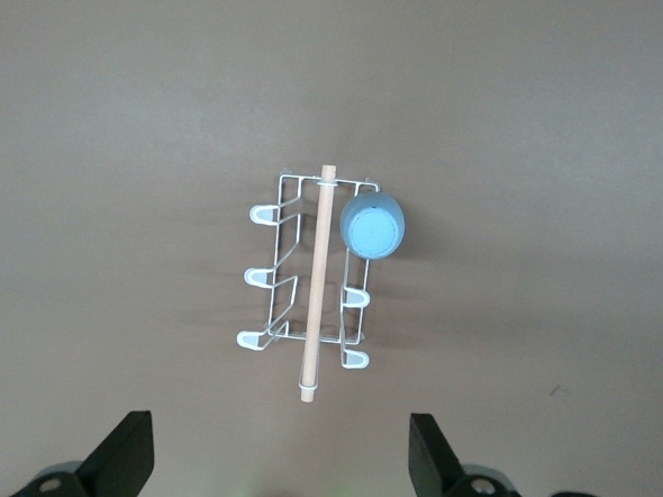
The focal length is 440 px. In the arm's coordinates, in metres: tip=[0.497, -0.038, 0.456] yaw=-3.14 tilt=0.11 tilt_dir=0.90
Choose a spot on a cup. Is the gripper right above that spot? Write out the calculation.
Cup: pixel (373, 225)
Spot straight below the gripper: (317, 287)
Gap right in the image ≈ 0.057 m
Gap up in the image ≈ 0.062 m
Image right, in the arm's axes = (cos(yaw), sin(yaw)) = (cos(-3.14), sin(-3.14)) = (-1.000, -0.002)
Image up, in the arm's axes = (-sin(yaw), cos(yaw)) = (0.002, -1.000)
Move = gap right × image right + gap up × image up = 0.057 × (-1.000, -0.002) + 0.062 × (0.002, -1.000) = (-0.057, -0.062) m
New position = tip + move = (0.497, -0.038) + (-0.057, -0.062) = (0.440, -0.100) m
Length of the move = √((-0.057)² + (-0.062)²) = 0.084 m
Lined up (within 0.02 m)? 0.084 ≥ 0.02, so no
